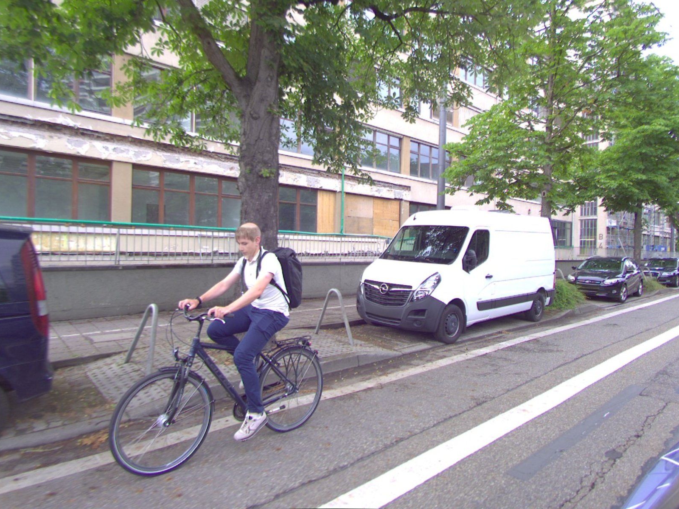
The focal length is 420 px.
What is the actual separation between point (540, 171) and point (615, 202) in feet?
27.3

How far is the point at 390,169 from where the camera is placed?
1080 inches

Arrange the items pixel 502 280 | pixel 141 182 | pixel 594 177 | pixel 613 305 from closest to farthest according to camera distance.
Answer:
pixel 502 280 < pixel 613 305 < pixel 594 177 < pixel 141 182

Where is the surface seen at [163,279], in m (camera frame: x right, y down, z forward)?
(-3.76, 0.52, 8.95)

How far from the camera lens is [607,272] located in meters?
14.7

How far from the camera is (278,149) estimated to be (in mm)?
5742

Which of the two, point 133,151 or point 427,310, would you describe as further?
point 133,151

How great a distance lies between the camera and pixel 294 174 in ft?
72.3

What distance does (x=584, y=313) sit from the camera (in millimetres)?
11485

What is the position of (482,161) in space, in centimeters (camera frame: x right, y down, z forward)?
(434, -272, 1283)

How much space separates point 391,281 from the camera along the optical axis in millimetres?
7642

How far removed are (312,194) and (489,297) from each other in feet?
57.4

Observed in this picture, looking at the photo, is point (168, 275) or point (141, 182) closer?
point (168, 275)

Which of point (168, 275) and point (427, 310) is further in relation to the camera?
point (168, 275)

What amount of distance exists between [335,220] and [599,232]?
116 ft

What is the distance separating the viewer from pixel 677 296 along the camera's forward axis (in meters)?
15.7

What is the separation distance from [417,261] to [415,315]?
1.07 meters

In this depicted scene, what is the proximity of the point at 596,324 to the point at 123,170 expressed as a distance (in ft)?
54.9

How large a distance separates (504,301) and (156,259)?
24.1 ft

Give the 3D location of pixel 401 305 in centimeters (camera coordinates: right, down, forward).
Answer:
(110, 87, 744)

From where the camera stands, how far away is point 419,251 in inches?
327

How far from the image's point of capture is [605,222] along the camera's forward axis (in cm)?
4508

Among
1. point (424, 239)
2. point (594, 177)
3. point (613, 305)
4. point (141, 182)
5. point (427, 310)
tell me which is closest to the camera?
point (427, 310)
